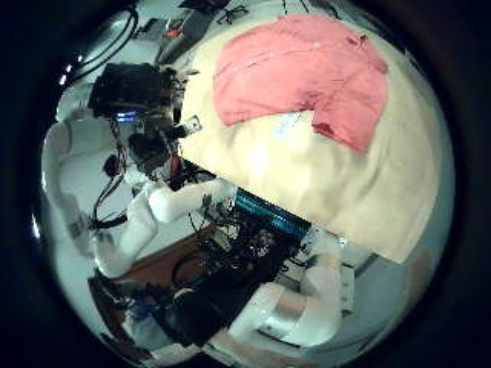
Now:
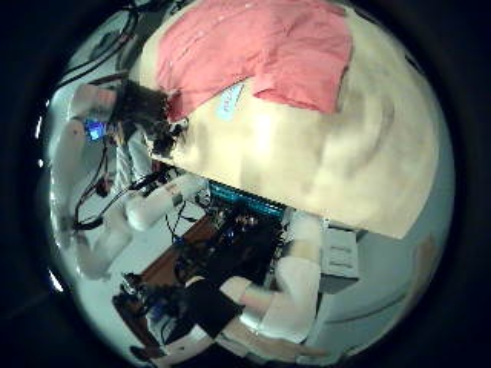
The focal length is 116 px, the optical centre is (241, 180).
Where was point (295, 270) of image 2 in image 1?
[323, 279]
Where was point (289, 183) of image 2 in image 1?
[321, 204]
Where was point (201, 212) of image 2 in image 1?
[204, 221]
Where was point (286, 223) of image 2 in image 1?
[305, 242]
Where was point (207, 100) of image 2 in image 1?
[265, 116]
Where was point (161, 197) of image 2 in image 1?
[193, 193]
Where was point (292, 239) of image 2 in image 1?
[317, 253]
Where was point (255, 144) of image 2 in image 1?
[300, 167]
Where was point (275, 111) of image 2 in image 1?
[323, 144]
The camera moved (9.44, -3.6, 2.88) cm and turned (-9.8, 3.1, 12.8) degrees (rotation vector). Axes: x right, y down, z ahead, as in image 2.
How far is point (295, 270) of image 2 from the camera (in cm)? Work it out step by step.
Match in image 1: (323, 279)
Lens distortion: too large to triangulate
Depth by eye ≈ 16.0 cm
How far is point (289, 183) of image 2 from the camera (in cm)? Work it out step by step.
Match in image 1: (321, 204)
Lens distortion: too large to triangulate
Depth by eye ≈ 25.7 cm
